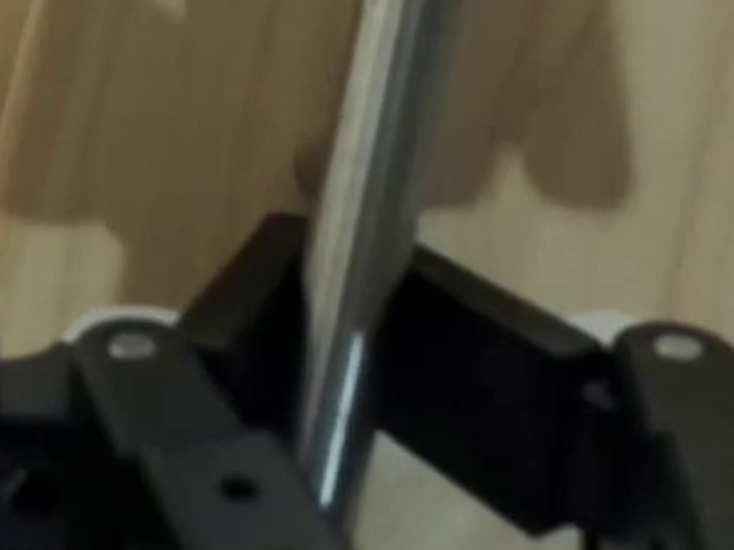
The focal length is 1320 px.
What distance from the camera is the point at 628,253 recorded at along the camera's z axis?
0.190 metres

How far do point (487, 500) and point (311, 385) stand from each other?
24mm

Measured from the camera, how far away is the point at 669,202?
0.191 metres

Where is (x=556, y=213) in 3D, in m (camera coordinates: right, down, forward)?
(0.025, -0.009, 0.187)

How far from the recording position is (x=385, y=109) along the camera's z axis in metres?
0.147

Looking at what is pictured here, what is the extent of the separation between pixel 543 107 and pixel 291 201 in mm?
37

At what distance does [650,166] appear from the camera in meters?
0.191

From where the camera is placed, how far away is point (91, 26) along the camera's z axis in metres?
0.168

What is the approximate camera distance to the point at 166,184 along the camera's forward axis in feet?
0.560

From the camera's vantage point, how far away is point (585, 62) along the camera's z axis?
0.188 metres

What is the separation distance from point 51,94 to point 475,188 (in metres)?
0.058

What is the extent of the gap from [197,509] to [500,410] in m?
0.035

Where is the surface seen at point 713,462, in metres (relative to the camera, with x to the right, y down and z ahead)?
(0.025, 0.014, 0.109)

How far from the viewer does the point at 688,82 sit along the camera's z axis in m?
0.192

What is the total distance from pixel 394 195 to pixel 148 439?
49 millimetres

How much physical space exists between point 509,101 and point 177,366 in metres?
0.082

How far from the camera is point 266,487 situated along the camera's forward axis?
0.328ft

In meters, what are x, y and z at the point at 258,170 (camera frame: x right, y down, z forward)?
(-0.014, -0.014, 0.174)
